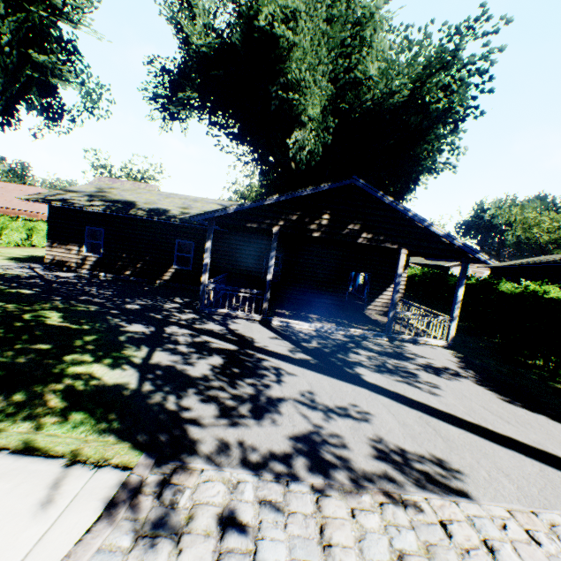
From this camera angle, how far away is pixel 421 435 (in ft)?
16.3

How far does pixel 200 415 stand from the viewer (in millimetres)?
4626

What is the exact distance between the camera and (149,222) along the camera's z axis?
51.3 ft

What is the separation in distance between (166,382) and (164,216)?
444 inches

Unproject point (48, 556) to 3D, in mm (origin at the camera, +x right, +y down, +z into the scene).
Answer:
(-1899, 2252, 2311)

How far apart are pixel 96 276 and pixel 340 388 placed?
599 inches

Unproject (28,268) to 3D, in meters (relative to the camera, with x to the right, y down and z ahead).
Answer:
(-13.56, -0.67, 15.20)

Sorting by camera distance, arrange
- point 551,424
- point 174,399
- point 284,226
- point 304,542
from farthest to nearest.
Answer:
1. point 284,226
2. point 551,424
3. point 174,399
4. point 304,542

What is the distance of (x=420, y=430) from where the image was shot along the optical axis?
513 cm

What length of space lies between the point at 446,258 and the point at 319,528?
1252cm

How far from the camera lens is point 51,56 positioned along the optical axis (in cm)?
1700

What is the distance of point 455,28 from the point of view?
14432 mm

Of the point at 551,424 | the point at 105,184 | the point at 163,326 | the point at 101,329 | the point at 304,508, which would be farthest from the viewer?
the point at 105,184

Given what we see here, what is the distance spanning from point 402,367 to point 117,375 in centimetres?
732

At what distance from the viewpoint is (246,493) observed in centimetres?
328

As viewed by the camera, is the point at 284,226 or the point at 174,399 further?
the point at 284,226

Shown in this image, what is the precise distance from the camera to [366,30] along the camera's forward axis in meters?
19.6

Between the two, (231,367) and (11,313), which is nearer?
(231,367)

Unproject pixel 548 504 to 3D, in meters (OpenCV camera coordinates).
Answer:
(3.61, 3.02, 3.83)

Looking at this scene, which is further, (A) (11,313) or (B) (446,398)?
(A) (11,313)

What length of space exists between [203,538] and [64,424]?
269 centimetres

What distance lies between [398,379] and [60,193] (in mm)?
19191

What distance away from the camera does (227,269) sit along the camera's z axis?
15.9 metres
